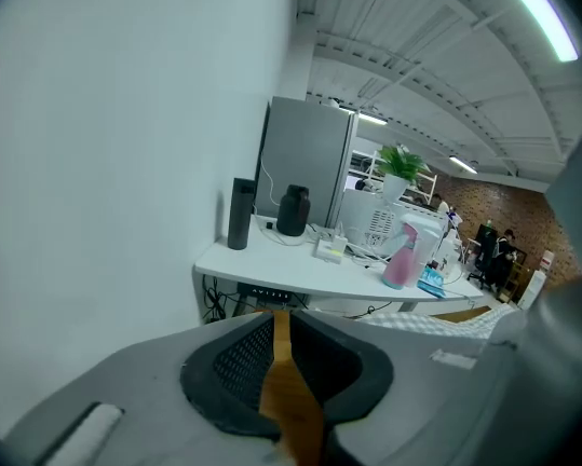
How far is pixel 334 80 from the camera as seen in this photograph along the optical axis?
2168mm

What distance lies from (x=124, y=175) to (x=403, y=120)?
180.50 inches

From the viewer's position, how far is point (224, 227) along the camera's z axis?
22.56 inches

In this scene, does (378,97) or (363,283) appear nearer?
(363,283)

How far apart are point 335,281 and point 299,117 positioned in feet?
3.007

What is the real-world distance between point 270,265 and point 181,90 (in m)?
0.448

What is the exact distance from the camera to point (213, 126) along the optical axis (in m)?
0.321

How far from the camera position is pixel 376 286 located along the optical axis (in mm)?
462

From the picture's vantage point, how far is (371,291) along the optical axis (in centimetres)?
43.2

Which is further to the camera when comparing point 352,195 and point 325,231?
point 325,231

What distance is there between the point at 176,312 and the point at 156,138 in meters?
0.377

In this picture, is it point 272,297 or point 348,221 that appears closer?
point 272,297

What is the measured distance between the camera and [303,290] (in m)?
0.397

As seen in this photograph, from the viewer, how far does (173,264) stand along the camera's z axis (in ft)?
0.948

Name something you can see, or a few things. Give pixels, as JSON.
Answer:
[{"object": "cloth", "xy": [433, 320]}]

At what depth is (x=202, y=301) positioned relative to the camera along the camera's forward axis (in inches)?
18.72

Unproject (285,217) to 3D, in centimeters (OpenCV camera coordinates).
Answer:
(-2.2, -6.6, 68.3)

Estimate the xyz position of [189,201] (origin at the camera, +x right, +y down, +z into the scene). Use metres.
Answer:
(-0.221, -0.069, 0.311)
